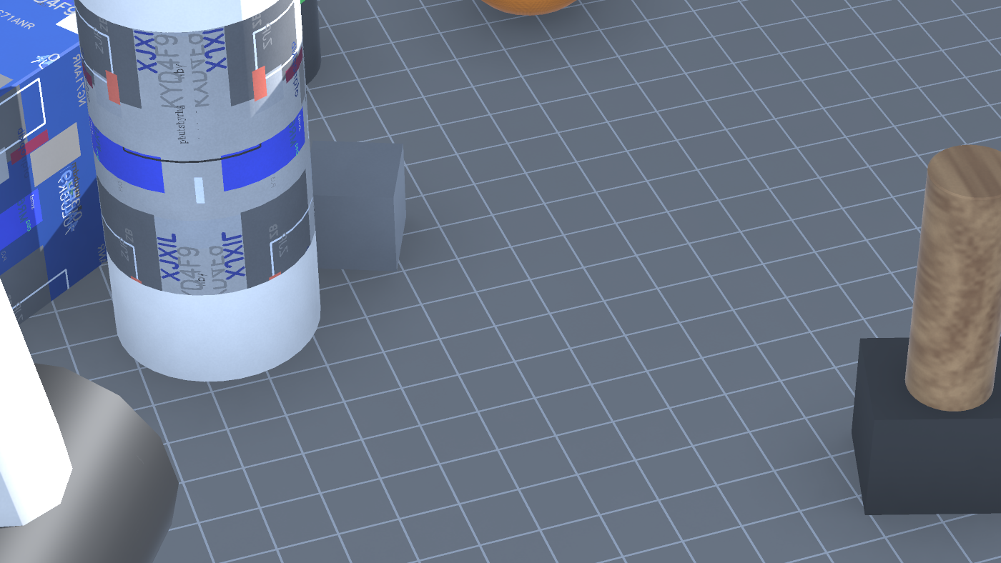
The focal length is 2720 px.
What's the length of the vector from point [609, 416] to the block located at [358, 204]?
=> Around 5.1 inches, point to point.
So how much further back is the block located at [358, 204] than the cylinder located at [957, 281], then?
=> Roughly 5.8 inches.
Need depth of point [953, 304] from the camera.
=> Roughly 34.3 inches.
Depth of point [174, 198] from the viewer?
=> 36.6 inches.
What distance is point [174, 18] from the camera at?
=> About 34.8 inches.
